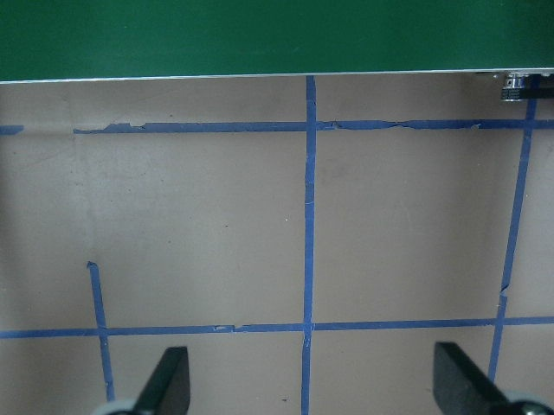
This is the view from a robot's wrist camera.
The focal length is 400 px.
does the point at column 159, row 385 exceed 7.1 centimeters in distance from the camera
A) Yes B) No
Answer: A)
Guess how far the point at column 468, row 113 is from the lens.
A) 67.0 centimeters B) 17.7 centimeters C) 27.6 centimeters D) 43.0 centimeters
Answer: D)
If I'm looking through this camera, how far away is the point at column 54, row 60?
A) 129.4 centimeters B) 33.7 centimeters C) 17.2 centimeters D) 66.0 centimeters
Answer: B)
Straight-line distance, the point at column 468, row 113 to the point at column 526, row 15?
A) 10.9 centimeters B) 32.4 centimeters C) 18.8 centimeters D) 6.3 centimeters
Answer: A)
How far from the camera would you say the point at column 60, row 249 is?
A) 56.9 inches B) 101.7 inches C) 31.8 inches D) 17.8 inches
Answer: D)
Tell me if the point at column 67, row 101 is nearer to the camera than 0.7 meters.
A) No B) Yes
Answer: B)
